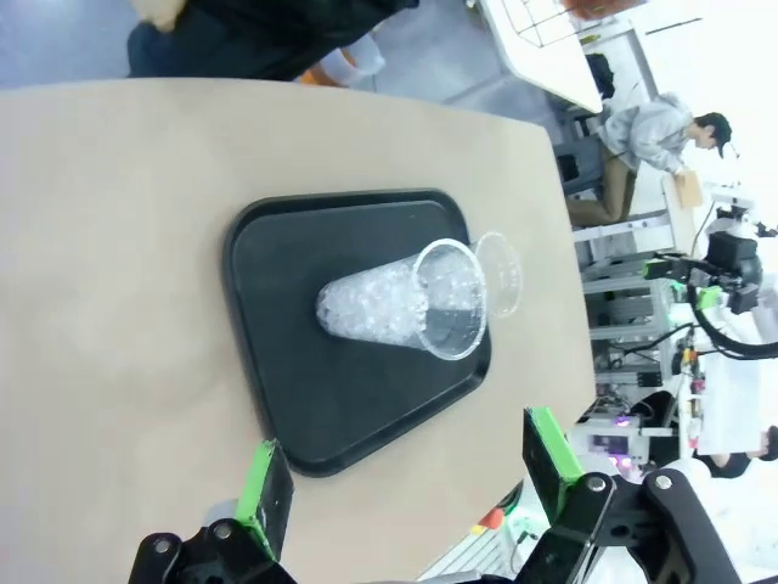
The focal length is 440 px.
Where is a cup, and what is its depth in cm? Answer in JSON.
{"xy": [401, 288], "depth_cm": 31.7}
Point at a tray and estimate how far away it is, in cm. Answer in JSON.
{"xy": [336, 398], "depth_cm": 42.9}
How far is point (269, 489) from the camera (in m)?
0.114
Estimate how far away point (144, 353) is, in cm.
31.0
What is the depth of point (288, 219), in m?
0.414
